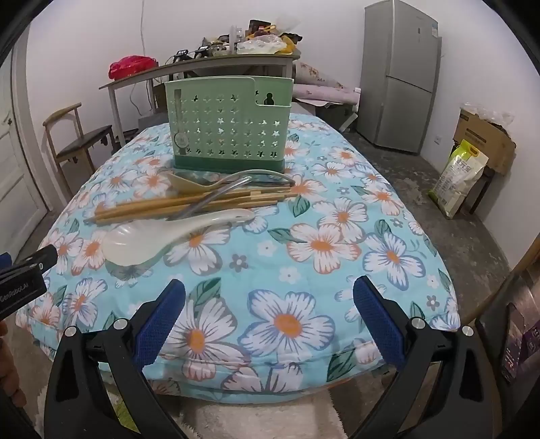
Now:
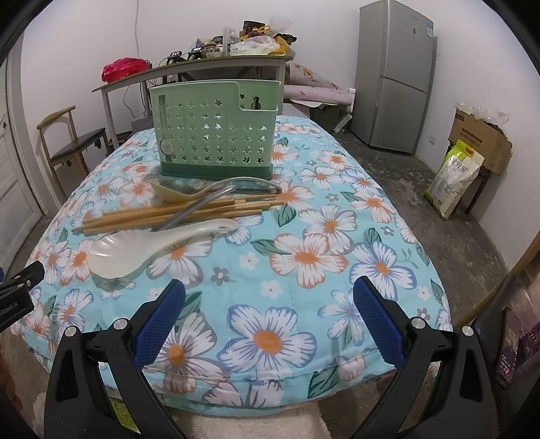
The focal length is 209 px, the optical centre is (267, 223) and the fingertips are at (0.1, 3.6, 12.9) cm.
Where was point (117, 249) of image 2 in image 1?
[132, 238]
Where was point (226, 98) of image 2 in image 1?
[242, 93]
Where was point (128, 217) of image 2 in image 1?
[143, 207]
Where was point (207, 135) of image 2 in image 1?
[222, 129]
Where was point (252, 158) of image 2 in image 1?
[266, 152]
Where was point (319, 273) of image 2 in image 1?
[335, 260]
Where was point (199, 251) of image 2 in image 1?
[218, 239]
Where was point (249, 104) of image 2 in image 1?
[263, 100]
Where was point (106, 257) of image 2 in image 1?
[120, 246]
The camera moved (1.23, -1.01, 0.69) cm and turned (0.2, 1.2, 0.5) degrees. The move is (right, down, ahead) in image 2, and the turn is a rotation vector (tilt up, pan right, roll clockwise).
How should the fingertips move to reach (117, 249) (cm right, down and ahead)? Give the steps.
Same point in image 1: (132, 238)
Lens distortion: too large to triangulate
Depth ≈ 17.8 cm
Right of the camera ≈ -15.9 cm
Down from the camera ≈ 2.8 cm
From the fingertips = (right, down, depth) - fingertips = (-15.9, 2.8, 17.8) - (0.1, 3.6, 12.9) = (-16.0, -0.8, 4.9) cm
Between the fingers? no
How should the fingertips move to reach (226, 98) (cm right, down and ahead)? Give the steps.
Same point in image 1: (242, 93)
Lens distortion: too large to triangulate
Depth ≈ 21.3 cm
Right of the camera ≈ -4.9 cm
Down from the camera ≈ -15.0 cm
From the fingertips = (right, down, depth) - fingertips = (-4.9, -15.0, 21.3) - (0.1, 3.6, 12.9) = (-5.0, -18.6, 8.4) cm
Between the fingers? no
